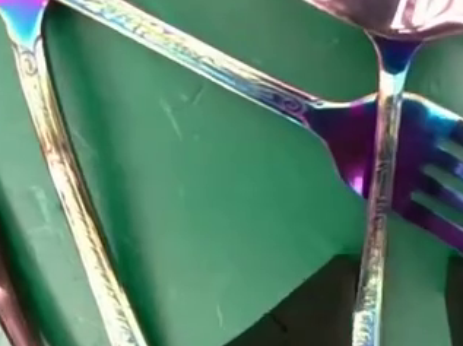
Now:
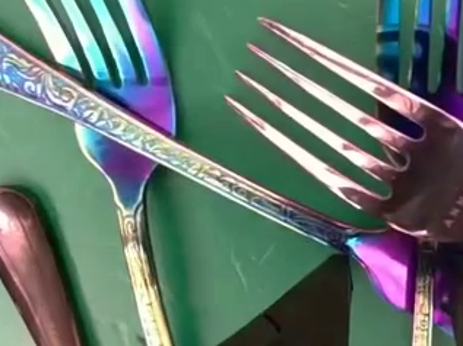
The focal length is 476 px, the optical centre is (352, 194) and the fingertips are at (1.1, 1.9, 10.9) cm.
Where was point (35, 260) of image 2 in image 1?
out of view
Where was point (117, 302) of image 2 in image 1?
[29, 164]
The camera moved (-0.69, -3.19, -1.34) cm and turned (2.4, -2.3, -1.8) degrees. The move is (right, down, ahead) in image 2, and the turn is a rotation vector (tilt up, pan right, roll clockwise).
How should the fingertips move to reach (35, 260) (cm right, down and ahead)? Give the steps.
In image 1: out of view, so can't triangulate
Depth ~ 11.5 cm
Right of the camera = (x - centre x) * depth / focal length = (35 - 352) * 11.5 / 476 = -7.7 cm
Down from the camera = (y - centre y) * depth / focal length = (260 - 194) * 11.5 / 476 = 1.6 cm
Offset = (right, down, depth) - fingertips = (-7.7, 1.6, 11.5) - (1.1, 1.9, 10.9) = (-8.8, -0.3, 0.6) cm
Would closing now pinch that exact spot? no
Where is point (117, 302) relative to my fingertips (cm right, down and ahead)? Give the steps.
In image 1: (29, 164)
Lens distortion: small
Without the rotation = (29, 164) rotated by (-2.4, 2.3, 1.8) degrees = (58, 175)
Parallax in y = 175 - 302 = -127 px
Pixels from centre = 175 - 194 = -19 px
Depth = (focal length * move down - pixels from centre * move ahead) / parallax = (476 * (-3.19) - (-19) * (-1.34)) / (-127) = (-1518.44 - 25.46) / (-127) = -1543.9 / (-127) = 12.2 cm
Right of the camera = (x - centre x) * depth / focal length = (117 - 352) * 12.2 / 476 = -6.0 cm
Down from the camera = (y - centre y) * depth / focal length = (302 - 194) * 12.2 / 476 = 2.8 cm
Offset = (right, down, depth) - fingertips = (-6.0, 2.8, 12.2) - (1.1, 1.9, 10.9) = (-7.1, 0.9, 1.3) cm
Would closing now pinch that exact spot? no
